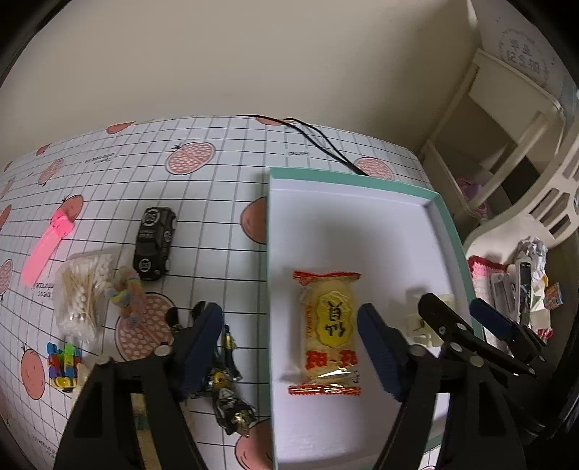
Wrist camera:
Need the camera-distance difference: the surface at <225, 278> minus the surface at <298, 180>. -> -4.5 cm.
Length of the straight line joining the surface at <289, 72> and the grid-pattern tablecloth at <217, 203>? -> 25.9 cm.
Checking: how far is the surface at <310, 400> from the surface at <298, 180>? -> 21.1 cm.
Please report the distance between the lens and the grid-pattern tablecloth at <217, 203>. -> 22.2 cm.
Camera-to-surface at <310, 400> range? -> 14.5 cm.
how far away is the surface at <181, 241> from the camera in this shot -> 19.5 cm.
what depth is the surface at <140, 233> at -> 16.2 cm.
